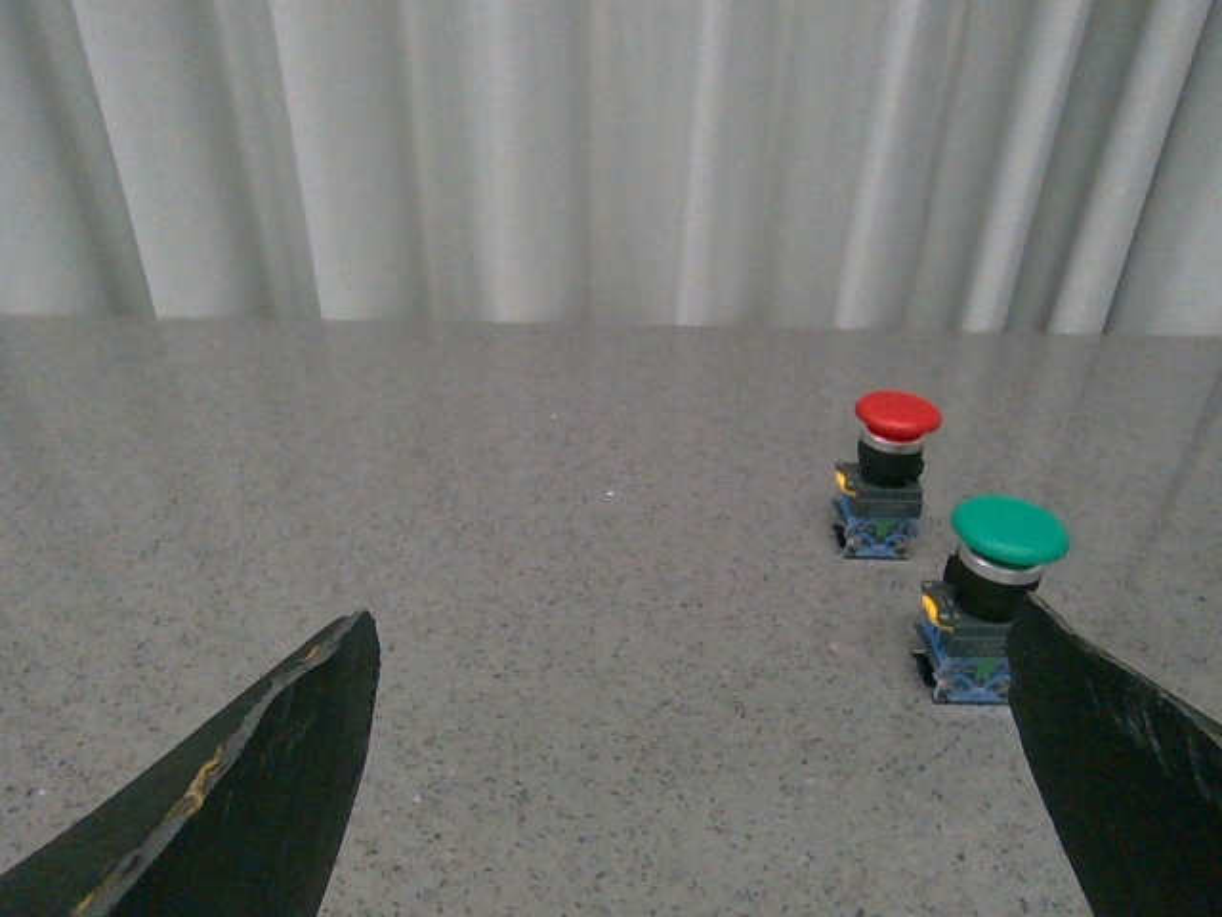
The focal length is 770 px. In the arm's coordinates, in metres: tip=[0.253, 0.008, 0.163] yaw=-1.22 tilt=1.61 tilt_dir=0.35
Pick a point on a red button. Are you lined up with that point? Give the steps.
Red button: pixel (892, 415)
Where the gripper would land, going straight down: below the image
Error right in the image ≈ 0.122 m
Error up in the image ≈ 0.237 m
Image right, in the arm's axes = (cos(yaw), sin(yaw)) = (cos(-1.22), sin(-1.22)) = (0.344, -0.939)
Image up, in the arm's axes = (-sin(yaw), cos(yaw)) = (0.939, 0.344)
Move = error right × image right + error up × image up = 0.122 × (0.344, -0.939) + 0.237 × (0.939, 0.344) = (0.265, -0.033) m
Goal = tip + move = (0.253, 0.008) + (0.265, -0.033) = (0.518, -0.025) m
Distance to move = √(0.265² + (-0.033)²) = 0.267 m
Lined up (within 0.02 m)? 0.267 ≥ 0.02, so no
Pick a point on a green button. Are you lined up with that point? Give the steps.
Green button: pixel (1007, 530)
Where the gripper would land, going straight down: below the image
Error right in the image ≈ 0.134 m
Error up in the image ≈ 0.148 m
Image right, in the arm's axes = (cos(yaw), sin(yaw)) = (cos(-1.22), sin(-1.22)) = (0.344, -0.939)
Image up, in the arm's axes = (-sin(yaw), cos(yaw)) = (0.939, 0.344)
Move = error right × image right + error up × image up = 0.134 × (0.344, -0.939) + 0.148 × (0.939, 0.344) = (0.185, -0.075) m
Goal = tip + move = (0.253, 0.008) + (0.185, -0.075) = (0.438, -0.067) m
Distance to move = √(0.185² + (-0.075)²) = 0.200 m
Lined up (within 0.02 m)? 0.200 ≥ 0.02, so no
